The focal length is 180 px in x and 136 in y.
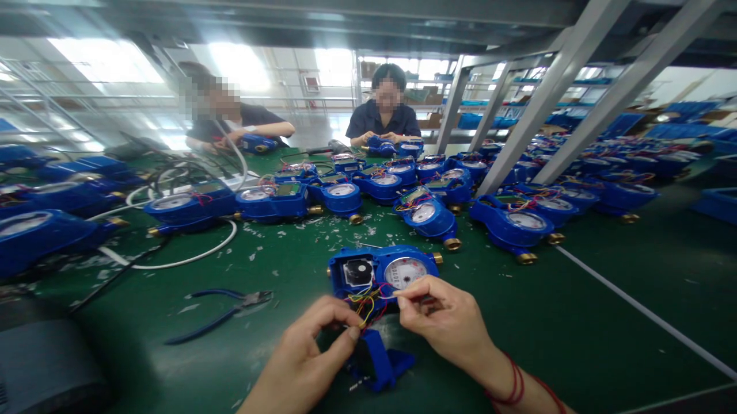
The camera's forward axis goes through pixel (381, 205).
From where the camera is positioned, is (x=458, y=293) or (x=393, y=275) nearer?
(x=458, y=293)

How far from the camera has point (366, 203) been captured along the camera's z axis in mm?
523

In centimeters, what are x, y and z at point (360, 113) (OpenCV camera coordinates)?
(-12.4, -71.7, 104.4)

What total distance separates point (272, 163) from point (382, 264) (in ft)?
2.58

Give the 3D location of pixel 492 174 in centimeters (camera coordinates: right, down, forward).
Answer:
(26.8, -10.1, 43.1)

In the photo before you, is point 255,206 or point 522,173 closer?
point 255,206

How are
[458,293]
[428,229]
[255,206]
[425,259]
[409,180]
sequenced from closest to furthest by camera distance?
1. [458,293]
2. [425,259]
3. [428,229]
4. [255,206]
5. [409,180]

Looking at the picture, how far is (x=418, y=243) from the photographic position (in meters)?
0.39

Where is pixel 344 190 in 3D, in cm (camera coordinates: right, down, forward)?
(-8.9, -4.8, 42.5)

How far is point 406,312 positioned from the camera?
0.561 feet

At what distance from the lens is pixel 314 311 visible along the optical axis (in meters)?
0.18

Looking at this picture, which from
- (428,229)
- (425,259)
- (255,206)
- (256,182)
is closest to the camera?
(425,259)

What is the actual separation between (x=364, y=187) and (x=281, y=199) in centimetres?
20.1

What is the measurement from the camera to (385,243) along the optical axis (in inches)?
15.38

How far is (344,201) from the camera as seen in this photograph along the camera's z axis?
0.40 metres

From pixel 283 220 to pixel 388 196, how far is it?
0.28 metres

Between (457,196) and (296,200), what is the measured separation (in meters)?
0.38

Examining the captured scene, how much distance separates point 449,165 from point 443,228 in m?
0.38

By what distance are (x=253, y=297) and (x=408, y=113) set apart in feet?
4.22

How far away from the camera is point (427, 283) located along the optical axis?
18.2 cm

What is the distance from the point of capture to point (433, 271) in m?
0.24

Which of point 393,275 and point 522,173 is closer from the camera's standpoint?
point 393,275

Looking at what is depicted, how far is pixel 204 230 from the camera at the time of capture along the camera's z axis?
421 mm
